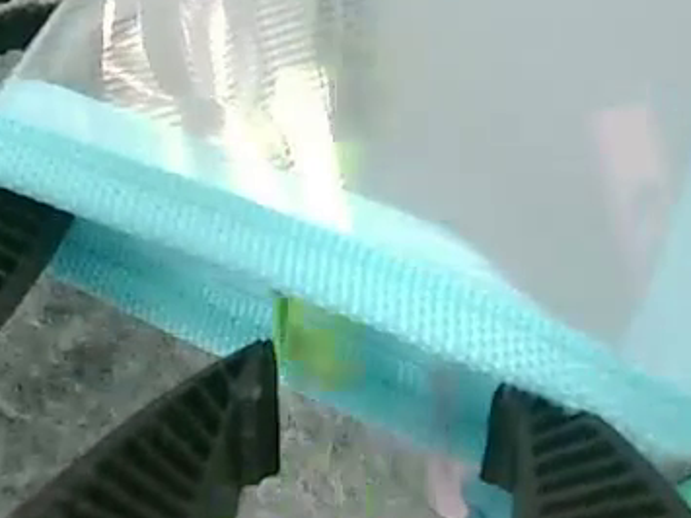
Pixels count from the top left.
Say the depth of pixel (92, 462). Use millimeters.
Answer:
About 102 mm.
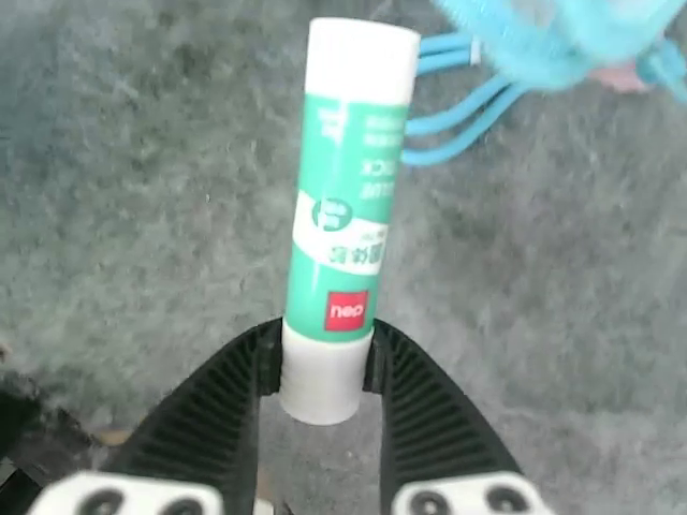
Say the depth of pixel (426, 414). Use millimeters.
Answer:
About 97 mm.
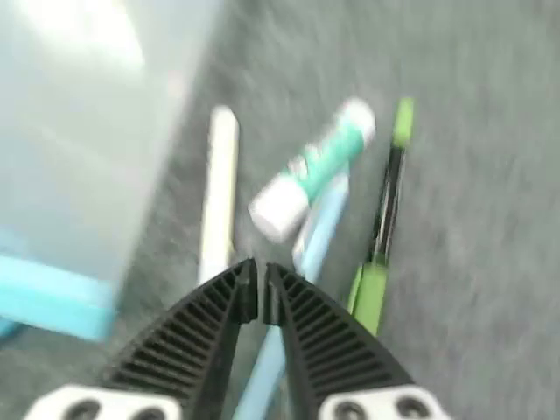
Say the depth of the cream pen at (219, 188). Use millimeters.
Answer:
About 178 mm.
